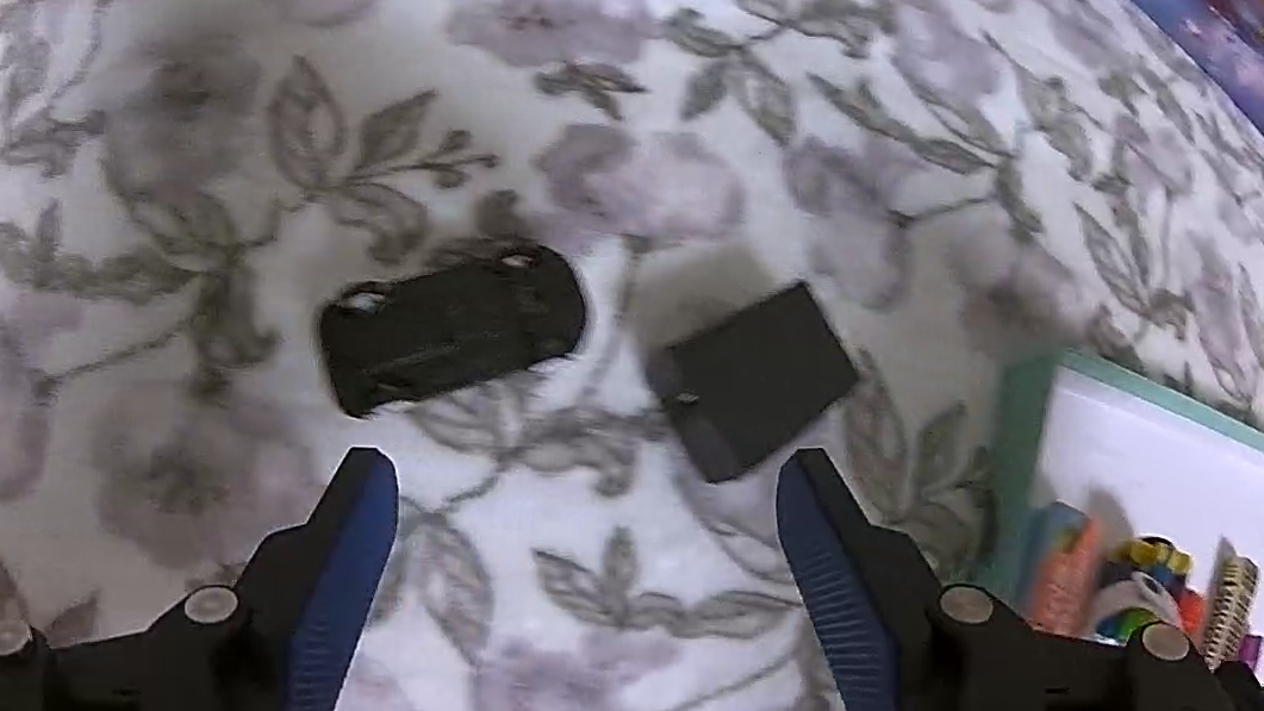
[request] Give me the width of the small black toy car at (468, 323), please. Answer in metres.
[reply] 0.032 metres
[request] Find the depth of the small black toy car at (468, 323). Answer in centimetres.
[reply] 19.0 centimetres
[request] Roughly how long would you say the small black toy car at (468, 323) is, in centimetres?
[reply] 7.2 centimetres
